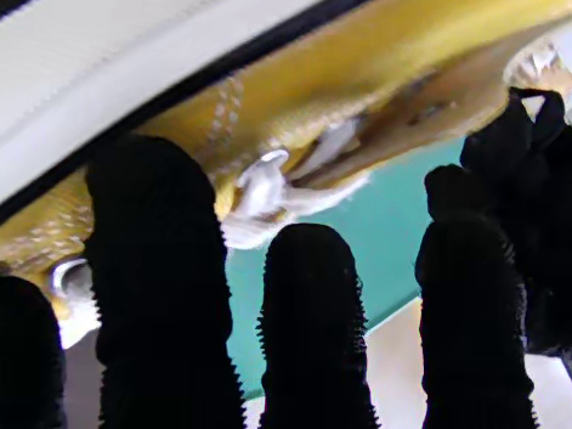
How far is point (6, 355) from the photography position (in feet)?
0.325

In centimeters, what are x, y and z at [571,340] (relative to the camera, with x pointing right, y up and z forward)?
(10.2, -4.5, 23.3)

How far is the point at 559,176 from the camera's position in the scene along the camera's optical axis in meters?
0.245

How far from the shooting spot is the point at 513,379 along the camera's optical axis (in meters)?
0.108

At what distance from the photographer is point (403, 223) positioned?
0.358 m

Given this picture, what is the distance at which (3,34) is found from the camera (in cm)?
9.1

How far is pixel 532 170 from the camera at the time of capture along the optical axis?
0.242 m

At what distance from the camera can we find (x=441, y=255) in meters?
0.120

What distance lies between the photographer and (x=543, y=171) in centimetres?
24.4

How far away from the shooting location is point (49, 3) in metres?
0.091

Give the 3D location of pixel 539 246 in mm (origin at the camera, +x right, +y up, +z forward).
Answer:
(93, -12, 243)
